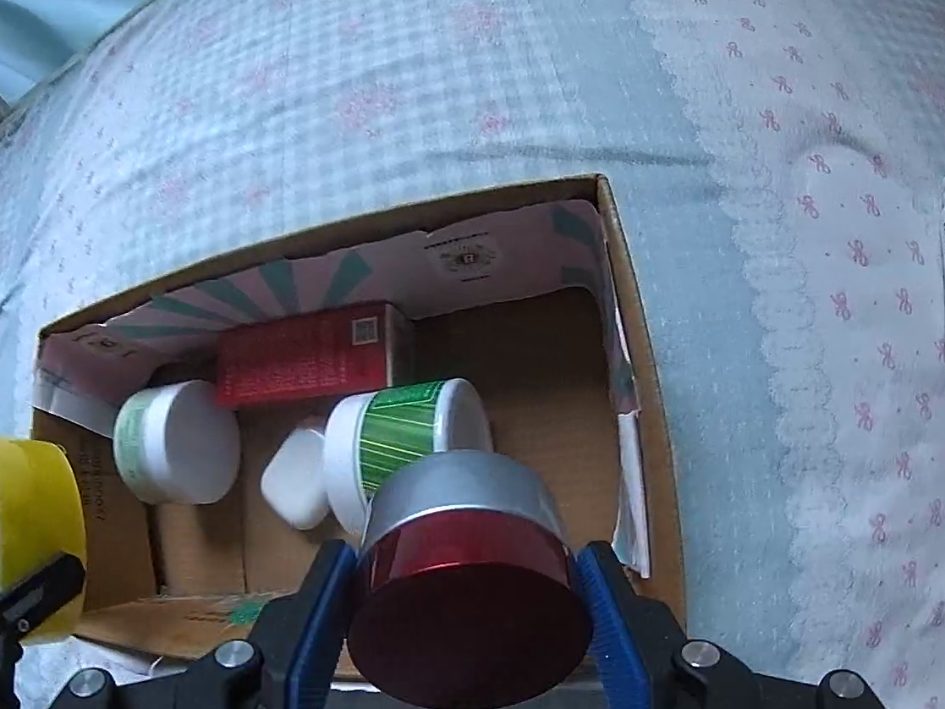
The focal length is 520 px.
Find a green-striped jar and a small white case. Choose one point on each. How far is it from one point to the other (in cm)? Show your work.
Green-striped jar: at (398, 431), depth ≈ 19.6 cm
Small white case: at (293, 482), depth ≈ 25.8 cm
Difference in the image plane ≈ 6.9 cm
Depth difference = 25.8 - 19.6 = 6.2 cm
Distance = √(difference in the image plane² + depth difference²) = √(6.9² + 6.2²) = 9.3 cm
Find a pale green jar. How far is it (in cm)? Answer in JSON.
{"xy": [170, 440], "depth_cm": 22.7}
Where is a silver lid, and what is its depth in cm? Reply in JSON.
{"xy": [465, 482], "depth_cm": 11.4}
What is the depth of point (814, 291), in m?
0.222
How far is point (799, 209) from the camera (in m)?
0.225
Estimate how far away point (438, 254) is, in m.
0.198
